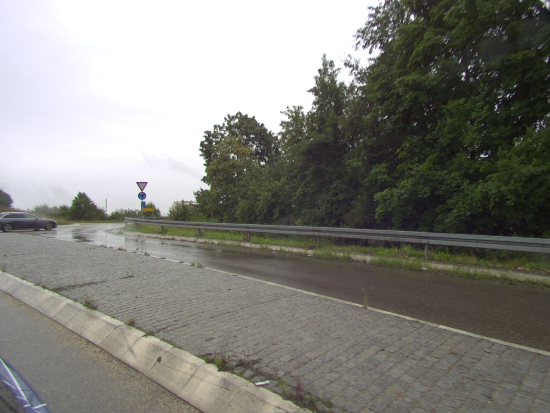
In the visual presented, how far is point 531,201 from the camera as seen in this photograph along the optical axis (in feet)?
30.4

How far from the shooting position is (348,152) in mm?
16264

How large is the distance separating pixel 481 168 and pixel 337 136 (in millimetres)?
7590

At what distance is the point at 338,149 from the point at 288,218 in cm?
534

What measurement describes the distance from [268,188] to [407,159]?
11380 millimetres

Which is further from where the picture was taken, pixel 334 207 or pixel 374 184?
pixel 334 207

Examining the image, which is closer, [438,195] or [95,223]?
[438,195]

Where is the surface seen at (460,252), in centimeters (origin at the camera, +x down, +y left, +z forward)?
(151, -621, 1132)

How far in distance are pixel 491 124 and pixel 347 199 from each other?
7102mm

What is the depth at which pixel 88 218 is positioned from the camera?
59.9 metres

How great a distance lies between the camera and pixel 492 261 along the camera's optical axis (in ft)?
33.0

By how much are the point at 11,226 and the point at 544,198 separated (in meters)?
31.2

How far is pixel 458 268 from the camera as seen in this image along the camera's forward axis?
26.3ft

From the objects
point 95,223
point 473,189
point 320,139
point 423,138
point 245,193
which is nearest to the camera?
point 473,189

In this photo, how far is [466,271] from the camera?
25.0 ft

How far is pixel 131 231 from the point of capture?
77.8 ft

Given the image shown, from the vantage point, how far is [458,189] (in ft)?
36.3

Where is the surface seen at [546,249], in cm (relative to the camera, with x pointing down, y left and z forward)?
(90, -583, 721)

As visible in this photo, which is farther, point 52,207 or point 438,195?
point 52,207

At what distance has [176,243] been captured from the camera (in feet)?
54.0

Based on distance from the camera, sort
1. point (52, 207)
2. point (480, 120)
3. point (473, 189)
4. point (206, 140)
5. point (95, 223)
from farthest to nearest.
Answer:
point (52, 207) → point (95, 223) → point (206, 140) → point (480, 120) → point (473, 189)

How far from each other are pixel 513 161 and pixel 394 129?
486cm

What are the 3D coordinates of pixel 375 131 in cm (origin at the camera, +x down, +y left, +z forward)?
(-333, -464, 1567)
